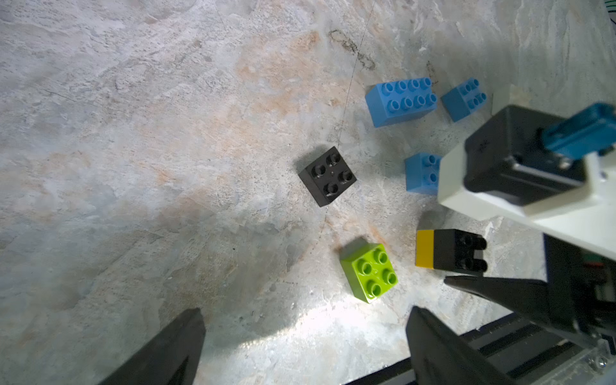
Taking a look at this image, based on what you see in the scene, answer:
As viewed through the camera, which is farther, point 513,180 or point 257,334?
point 257,334

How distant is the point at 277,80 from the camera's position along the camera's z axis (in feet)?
0.61

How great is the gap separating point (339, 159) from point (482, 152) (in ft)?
0.28

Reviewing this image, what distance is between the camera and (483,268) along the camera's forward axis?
0.550ft

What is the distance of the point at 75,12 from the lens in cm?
14.9

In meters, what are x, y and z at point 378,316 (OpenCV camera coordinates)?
(0.062, 0.095, 0.181)

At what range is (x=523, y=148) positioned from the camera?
0.10 meters

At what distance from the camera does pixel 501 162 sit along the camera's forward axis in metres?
0.10

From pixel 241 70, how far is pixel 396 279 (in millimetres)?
199

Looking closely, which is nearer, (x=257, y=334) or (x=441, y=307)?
(x=257, y=334)

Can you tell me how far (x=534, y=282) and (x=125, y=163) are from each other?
0.28 metres

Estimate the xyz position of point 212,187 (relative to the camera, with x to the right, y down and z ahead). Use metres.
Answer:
(-0.067, -0.006, 0.157)

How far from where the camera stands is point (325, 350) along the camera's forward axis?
0.16 m

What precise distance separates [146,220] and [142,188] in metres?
0.02

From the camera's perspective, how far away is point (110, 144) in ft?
0.47

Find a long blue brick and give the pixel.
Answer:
(401, 99)

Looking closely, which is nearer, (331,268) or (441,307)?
(331,268)

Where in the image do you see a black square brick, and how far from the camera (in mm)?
(328,175), 166 mm

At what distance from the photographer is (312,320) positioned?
164mm

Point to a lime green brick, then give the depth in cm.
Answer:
(368, 271), 16.0 cm
